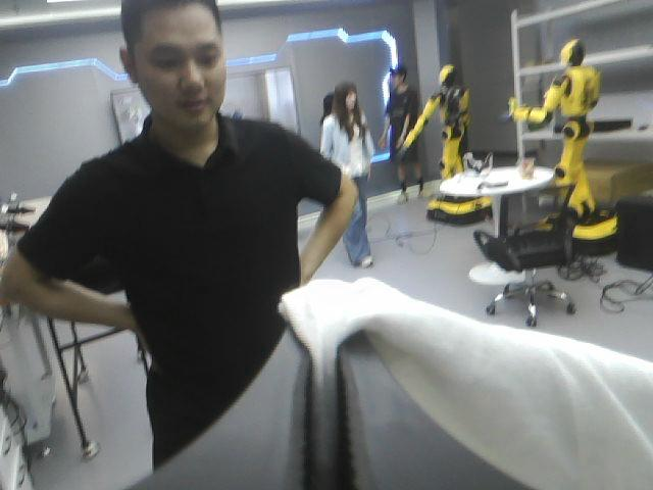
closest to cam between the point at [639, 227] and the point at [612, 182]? The point at [639, 227]
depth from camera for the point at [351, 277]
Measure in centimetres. Approximately 416 centimeters
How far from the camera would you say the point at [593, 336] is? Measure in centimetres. Approximately 274 centimeters
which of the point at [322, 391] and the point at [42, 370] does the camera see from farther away The point at [42, 370]
